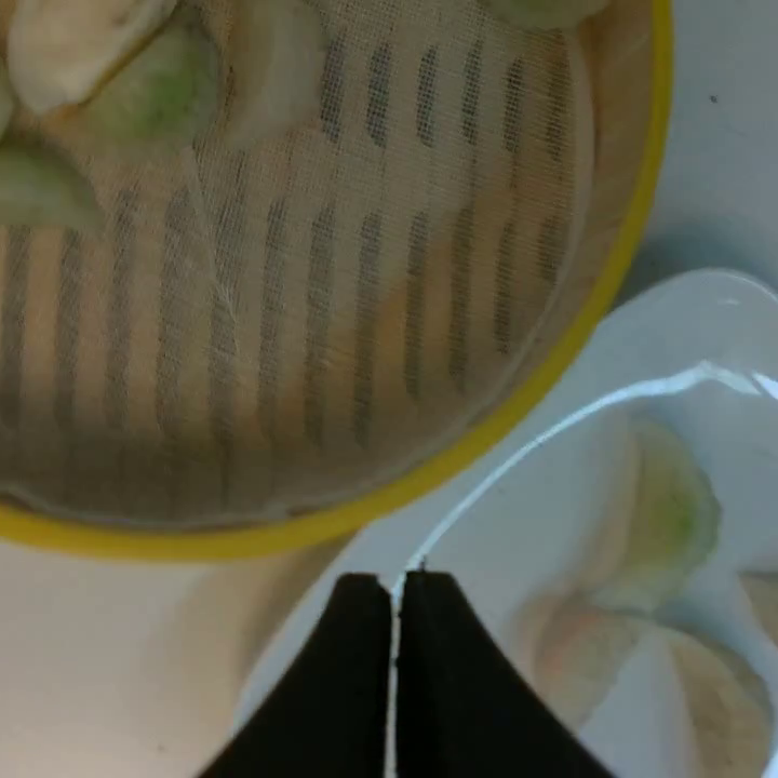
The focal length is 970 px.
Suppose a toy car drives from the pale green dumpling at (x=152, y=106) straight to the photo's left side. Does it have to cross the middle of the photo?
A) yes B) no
B

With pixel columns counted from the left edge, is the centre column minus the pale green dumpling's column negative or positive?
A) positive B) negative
A

